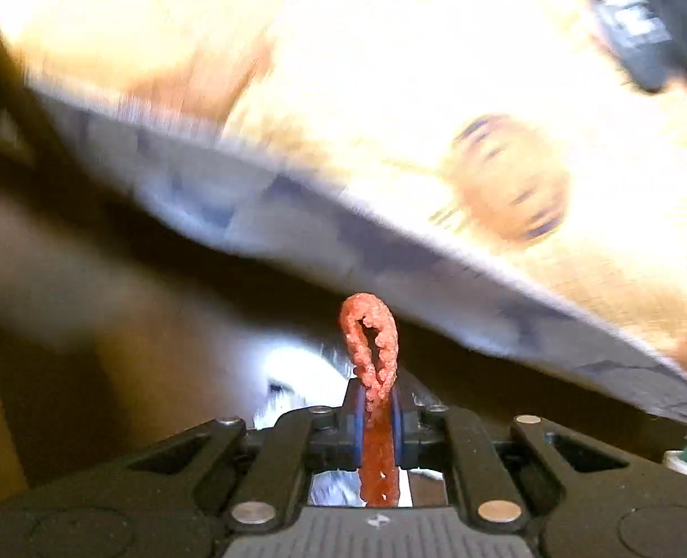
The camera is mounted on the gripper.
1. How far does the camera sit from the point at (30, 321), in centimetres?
52.7 centimetres
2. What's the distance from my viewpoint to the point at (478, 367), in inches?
22.7 inches
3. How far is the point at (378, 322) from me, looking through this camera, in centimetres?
12.5 centimetres
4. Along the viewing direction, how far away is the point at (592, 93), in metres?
0.228 metres
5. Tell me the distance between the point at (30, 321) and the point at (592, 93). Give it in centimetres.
75.6 centimetres
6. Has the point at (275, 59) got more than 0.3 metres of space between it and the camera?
no
